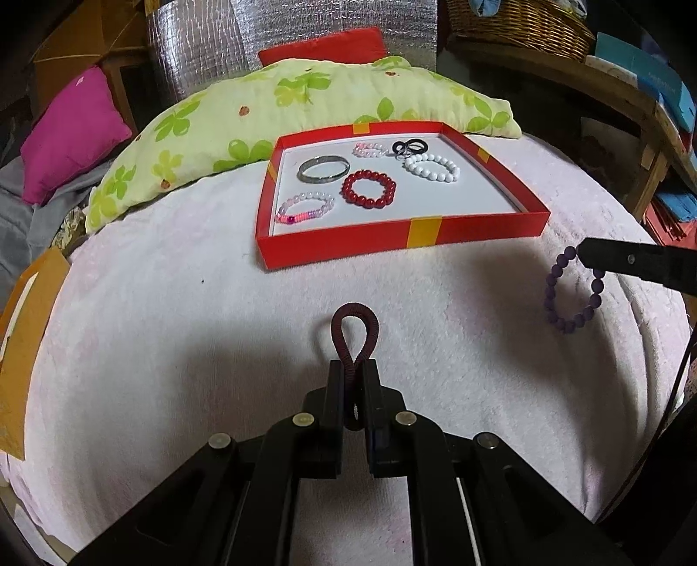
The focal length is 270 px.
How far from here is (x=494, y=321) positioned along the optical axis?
16.3cm

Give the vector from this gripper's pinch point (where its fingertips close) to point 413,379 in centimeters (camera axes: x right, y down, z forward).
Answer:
(3.8, 1.2, 1.7)

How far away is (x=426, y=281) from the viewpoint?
189mm

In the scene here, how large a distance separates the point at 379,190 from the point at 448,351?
0.181 m

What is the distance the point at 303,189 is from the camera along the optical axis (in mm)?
276

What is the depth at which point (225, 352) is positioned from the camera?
0.167 m

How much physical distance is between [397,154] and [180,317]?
315 millimetres

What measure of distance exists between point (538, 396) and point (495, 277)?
9.7cm

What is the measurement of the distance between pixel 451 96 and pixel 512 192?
0.875 ft

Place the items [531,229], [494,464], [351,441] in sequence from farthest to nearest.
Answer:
[531,229]
[351,441]
[494,464]

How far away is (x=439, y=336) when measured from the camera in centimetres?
16.2

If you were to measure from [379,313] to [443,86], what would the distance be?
0.459m

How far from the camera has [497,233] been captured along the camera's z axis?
20.5 cm

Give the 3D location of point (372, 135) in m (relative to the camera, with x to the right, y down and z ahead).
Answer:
(0.037, -0.257, 0.363)

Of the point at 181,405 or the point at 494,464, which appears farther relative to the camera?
the point at 181,405

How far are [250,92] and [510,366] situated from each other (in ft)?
1.646

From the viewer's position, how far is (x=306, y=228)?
23.1cm

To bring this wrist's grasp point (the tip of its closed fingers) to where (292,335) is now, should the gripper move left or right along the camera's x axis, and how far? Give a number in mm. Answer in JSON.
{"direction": "left", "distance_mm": 36}

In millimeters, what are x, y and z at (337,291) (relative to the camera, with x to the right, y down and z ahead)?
(-8, -5, 191)

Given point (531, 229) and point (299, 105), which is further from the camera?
point (299, 105)

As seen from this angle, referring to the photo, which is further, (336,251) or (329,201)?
(329,201)

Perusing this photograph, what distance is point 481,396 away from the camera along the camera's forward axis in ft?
0.445

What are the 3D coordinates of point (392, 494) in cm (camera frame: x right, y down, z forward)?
(2.3, 10.2, 11.1)

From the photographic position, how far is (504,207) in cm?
24.0

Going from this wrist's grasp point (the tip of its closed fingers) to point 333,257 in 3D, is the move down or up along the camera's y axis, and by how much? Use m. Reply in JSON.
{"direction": "up", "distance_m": 0.067}

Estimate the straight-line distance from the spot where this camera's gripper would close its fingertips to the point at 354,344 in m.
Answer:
0.034

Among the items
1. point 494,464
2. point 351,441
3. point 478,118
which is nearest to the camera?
point 494,464
